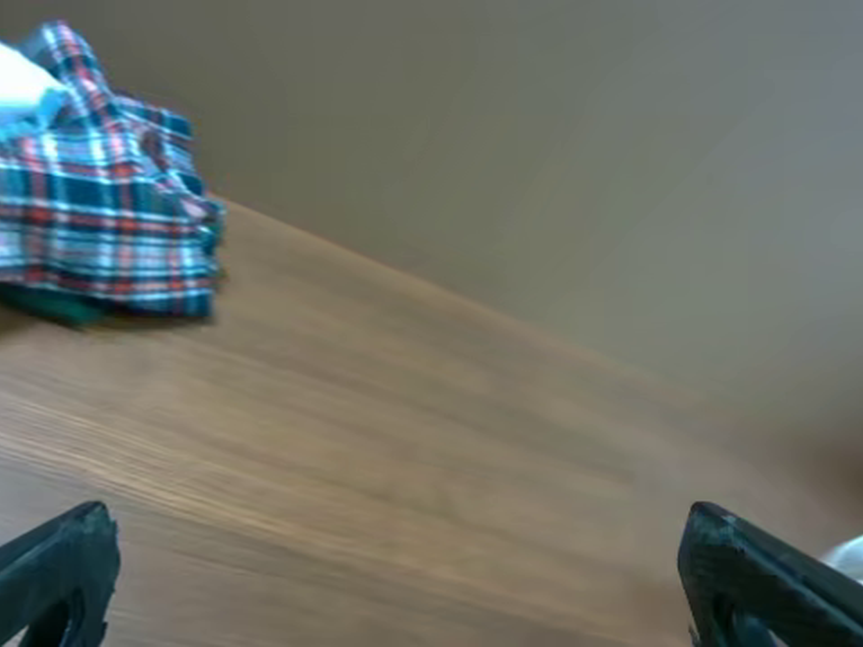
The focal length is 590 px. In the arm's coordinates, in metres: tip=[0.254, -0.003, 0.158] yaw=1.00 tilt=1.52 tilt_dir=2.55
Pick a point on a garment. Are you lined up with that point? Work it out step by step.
Garment: at (69, 212)
Where the gripper would land if lowered straight down: below the image
Error right in the image ≈ -0.160 m
Error up in the image ≈ 0.248 m
Image right, in the arm's axes = (cos(yaw), sin(yaw)) = (cos(1.00), sin(1.00)) = (0.540, 0.841)
Image up, in the arm's axes = (-sin(yaw), cos(yaw)) = (-0.841, 0.540)
Move = error right · image right + error up · image up = -0.160 · (0.540, 0.841) + 0.248 · (-0.841, 0.540) = (-0.295, -0.001) m
Goal = tip + move = (0.254, -0.003) + (-0.295, -0.001) = (-0.041, -0.004) m
Distance to move = √((-0.295)² + (-0.001)²) = 0.295 m
Lined up (within 0.02 m)? 0.295 ≥ 0.02, so no
